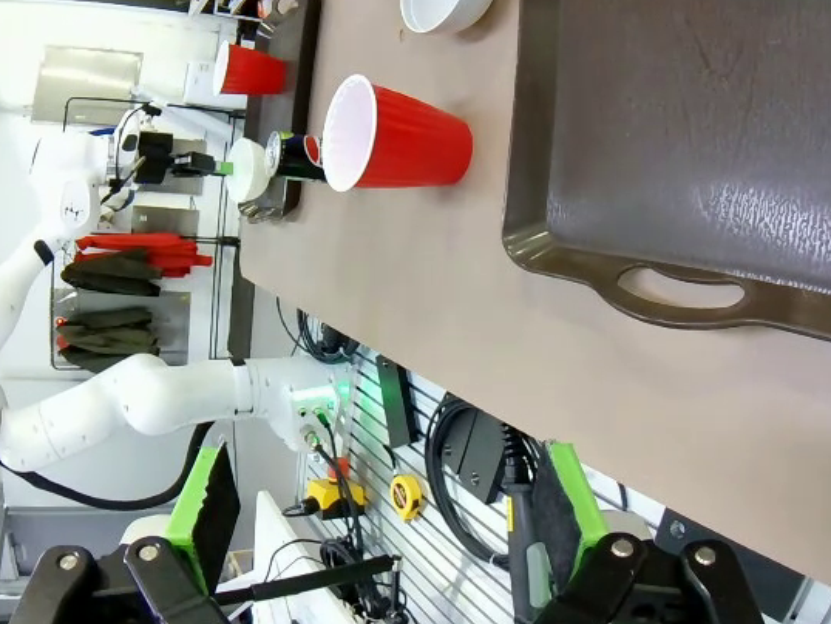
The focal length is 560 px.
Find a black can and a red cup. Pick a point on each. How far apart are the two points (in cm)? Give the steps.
Black can: at (292, 155), depth ≈ 58.8 cm
Red cup: at (388, 139), depth ≈ 41.6 cm
Offset in the image plane ≈ 10.5 cm
Depth offset = 58.8 - 41.6 = 17.2 cm
Straight-line distance = √(offset in the image plane² + depth offset²) = √(10.5² + 17.2²) = 20.2 cm
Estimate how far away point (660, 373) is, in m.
0.306
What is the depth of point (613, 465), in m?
0.331
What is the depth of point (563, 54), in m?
0.369
